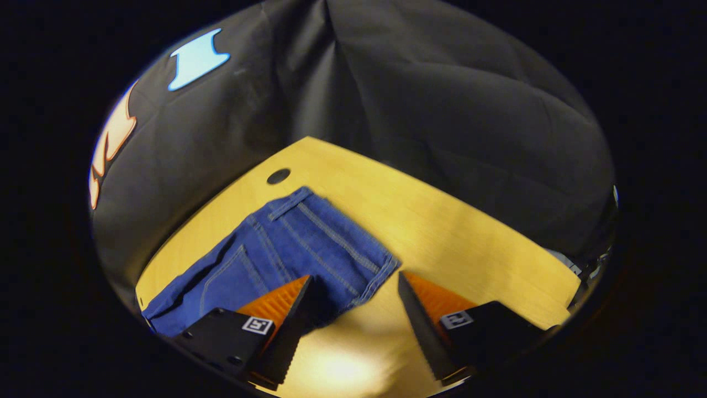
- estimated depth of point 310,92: 440 mm
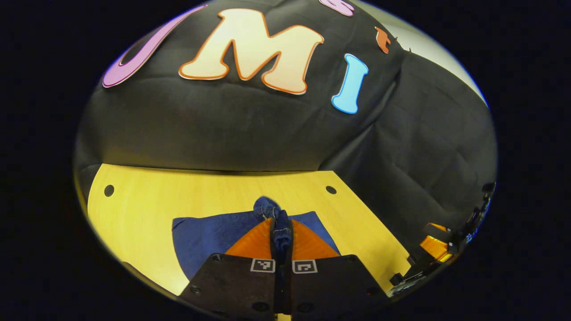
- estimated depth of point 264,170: 529 mm
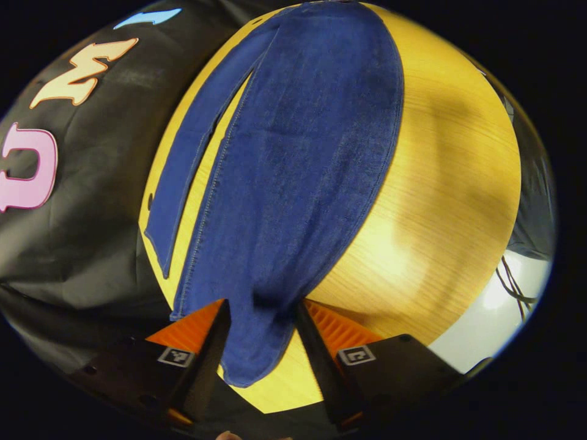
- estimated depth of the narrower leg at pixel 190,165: 273 mm
